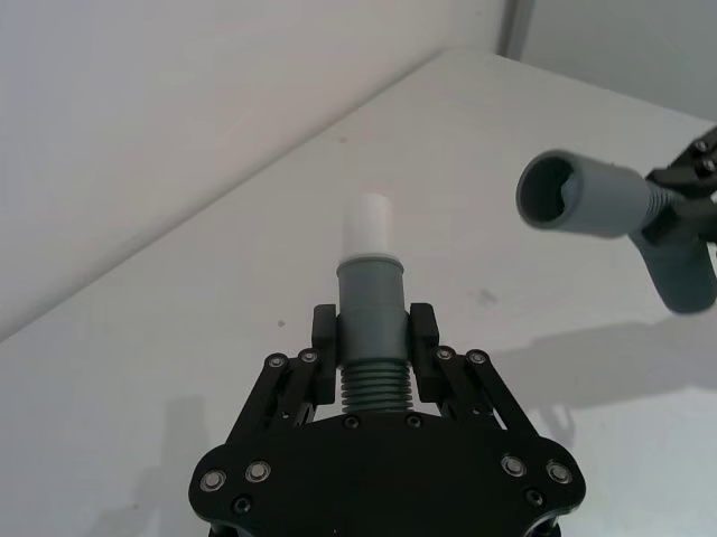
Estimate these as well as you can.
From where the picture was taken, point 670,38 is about 68.0 centimeters away.
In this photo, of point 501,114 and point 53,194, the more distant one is point 501,114.
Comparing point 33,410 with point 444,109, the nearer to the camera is point 33,410.
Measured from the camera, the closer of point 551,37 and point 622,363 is point 622,363.
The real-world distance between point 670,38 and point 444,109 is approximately 38.9 centimeters.
